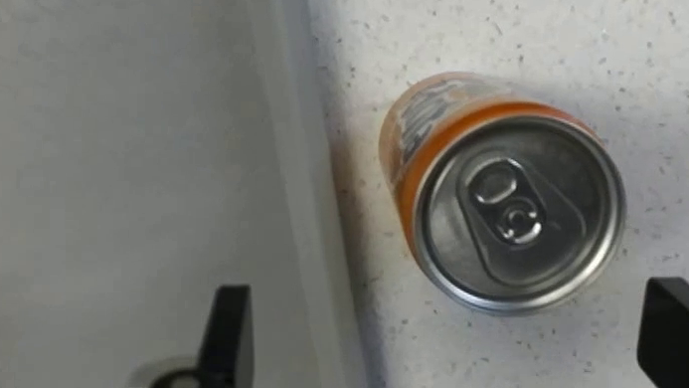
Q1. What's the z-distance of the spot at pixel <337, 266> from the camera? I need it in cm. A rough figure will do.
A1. Approx. 28cm

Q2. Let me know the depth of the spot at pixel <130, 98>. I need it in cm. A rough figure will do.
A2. Approx. 28cm

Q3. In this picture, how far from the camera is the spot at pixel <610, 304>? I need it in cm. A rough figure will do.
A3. Approx. 31cm

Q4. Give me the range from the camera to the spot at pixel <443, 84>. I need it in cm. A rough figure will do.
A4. Approx. 24cm

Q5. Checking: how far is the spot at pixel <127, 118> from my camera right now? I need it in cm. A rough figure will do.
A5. Approx. 28cm

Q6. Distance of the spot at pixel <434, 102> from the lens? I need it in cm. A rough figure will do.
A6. Approx. 22cm

